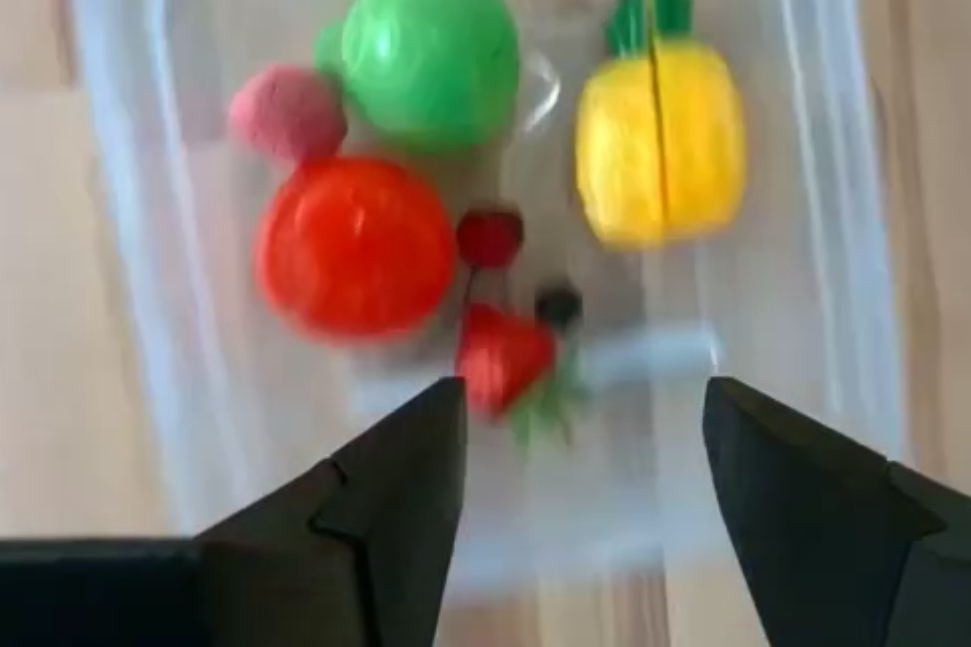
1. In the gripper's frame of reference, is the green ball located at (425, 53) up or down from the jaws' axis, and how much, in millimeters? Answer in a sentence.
The up/down offset of the green ball located at (425, 53) from the tool axis, in the gripper's own frame, is 58 mm up.
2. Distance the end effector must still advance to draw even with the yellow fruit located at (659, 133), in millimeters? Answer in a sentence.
In the gripper's forward direction, the gap from the tips to the yellow fruit located at (659, 133) measures 78 mm.
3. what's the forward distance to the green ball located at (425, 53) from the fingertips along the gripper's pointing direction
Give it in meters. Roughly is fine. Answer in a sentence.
The green ball located at (425, 53) lies ahead of the gripper tips, along the gripper axis, by 0.08 m.
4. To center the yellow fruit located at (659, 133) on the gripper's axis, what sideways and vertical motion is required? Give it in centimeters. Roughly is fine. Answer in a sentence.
To center the yellow fruit located at (659, 133) on the tool axis, the gripper moves 2 cm to the right and 4 cm up.
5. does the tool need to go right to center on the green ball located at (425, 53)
no
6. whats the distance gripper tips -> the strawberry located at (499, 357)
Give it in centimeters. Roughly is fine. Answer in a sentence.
The strawberry located at (499, 357) is located 9 cm from the end effector's fingertips.
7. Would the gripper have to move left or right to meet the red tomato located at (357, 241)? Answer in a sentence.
Relative to the end effector, the red tomato located at (357, 241) falls on the left.
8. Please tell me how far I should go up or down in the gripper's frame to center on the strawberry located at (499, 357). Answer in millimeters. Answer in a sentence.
The up/down offset of the strawberry located at (499, 357) from the tool axis, in the tool frame, is 29 mm down.
